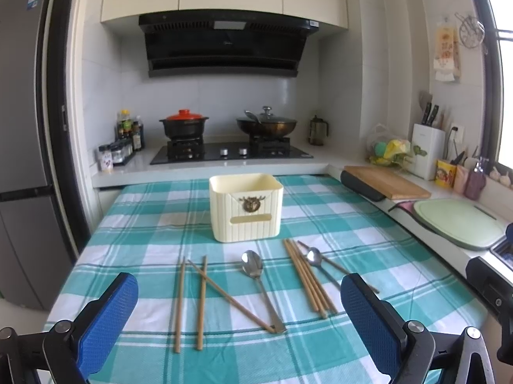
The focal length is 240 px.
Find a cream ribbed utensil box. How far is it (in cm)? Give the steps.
Pixel: (245, 202)
Opposite edges: (210, 209), (281, 206)
Span in pixels = √((281 - 210)² + (209 - 206)²) = 71 px
Physical span ≈ 15.8 cm
Distance = focal length × physical span / span in pixels = 240 × 15.8 / 71 = 53.4 cm
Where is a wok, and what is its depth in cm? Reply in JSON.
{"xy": [269, 127], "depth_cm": 106.5}
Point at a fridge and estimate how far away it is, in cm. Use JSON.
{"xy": [33, 228], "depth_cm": 81.1}
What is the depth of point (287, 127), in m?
1.10
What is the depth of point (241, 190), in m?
0.62
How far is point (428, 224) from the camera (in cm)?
46.8
